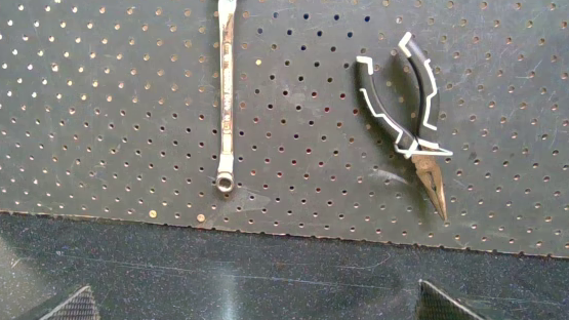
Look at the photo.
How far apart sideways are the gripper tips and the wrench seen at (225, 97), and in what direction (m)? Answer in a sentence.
The left/right gap between the gripper fingers and the wrench seen at (225, 97) measures 0.036 m left.
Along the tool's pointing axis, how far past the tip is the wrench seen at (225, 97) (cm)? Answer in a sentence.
Along the tool axis, the wrench seen at (225, 97) sits beyond the tool tip by 23.2 cm.
